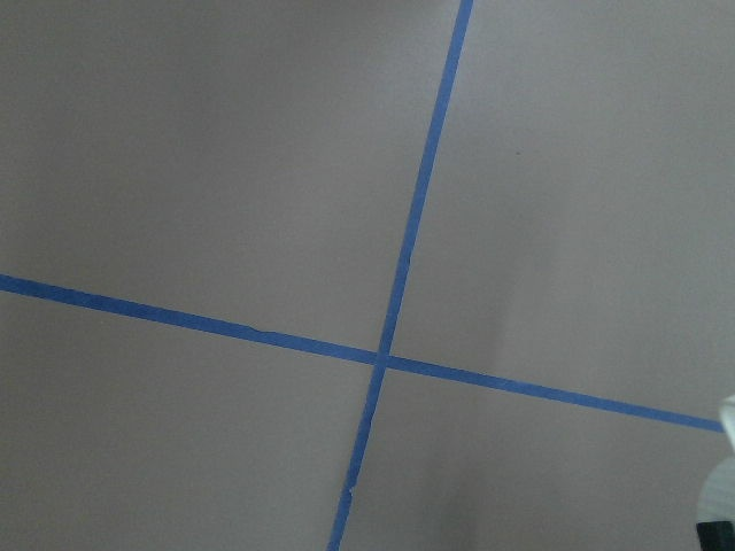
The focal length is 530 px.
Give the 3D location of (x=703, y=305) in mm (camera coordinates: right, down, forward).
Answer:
(310, 25, 493)

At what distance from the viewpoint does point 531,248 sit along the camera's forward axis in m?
0.440

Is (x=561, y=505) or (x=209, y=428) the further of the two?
(x=561, y=505)

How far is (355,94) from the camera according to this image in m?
0.392

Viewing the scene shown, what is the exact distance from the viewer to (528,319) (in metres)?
0.443

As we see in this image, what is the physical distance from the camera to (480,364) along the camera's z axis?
43.4cm

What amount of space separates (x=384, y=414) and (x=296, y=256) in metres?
0.140

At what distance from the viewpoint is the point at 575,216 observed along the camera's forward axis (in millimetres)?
449

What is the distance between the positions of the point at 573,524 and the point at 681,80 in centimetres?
40.3

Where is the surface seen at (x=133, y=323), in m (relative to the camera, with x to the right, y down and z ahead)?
(-0.158, 0.030, 0.360)

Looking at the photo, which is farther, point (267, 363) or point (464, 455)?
point (464, 455)

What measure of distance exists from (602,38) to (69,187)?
42.6cm

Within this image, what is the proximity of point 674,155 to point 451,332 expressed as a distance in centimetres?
26.0

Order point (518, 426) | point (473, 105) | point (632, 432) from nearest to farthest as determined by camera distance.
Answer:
point (473, 105) < point (518, 426) < point (632, 432)

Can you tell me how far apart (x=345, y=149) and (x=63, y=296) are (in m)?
0.215

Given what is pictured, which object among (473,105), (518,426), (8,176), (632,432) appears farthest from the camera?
(632,432)

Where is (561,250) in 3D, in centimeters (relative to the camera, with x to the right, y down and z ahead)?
(16.2, -2.3, 44.8)

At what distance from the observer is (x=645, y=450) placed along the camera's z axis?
0.485 metres

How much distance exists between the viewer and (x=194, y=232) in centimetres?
36.7

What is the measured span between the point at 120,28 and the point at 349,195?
0.610 feet

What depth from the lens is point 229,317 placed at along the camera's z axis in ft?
1.237

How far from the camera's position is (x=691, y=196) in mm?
481

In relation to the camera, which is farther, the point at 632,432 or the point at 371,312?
the point at 632,432
